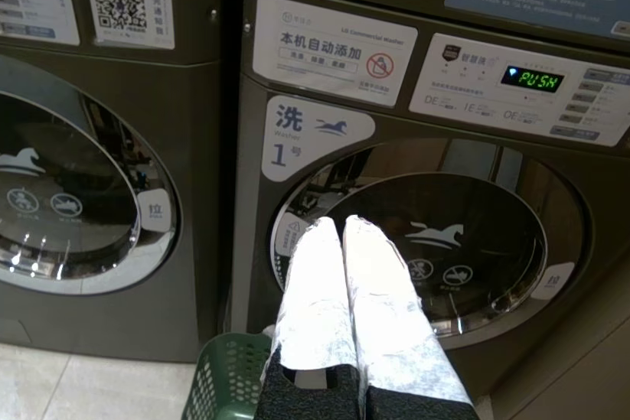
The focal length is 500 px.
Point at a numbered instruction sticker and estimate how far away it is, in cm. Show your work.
Pixel: (330, 51)
Edges: (256, 33), (406, 69)
Span in the image = √((406 − 256)² + (69 − 33)²) = 154 px
Actual span ≈ 18.9 cm
Depth = focal length × actual span ÷ span in the image = 500 × 18.9 ÷ 154 = 61.4 cm
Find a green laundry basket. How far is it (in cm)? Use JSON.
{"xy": [224, 394], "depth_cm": 114.9}
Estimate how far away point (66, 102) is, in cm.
72.3
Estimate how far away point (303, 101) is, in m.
0.668
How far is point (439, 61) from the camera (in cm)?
59.5
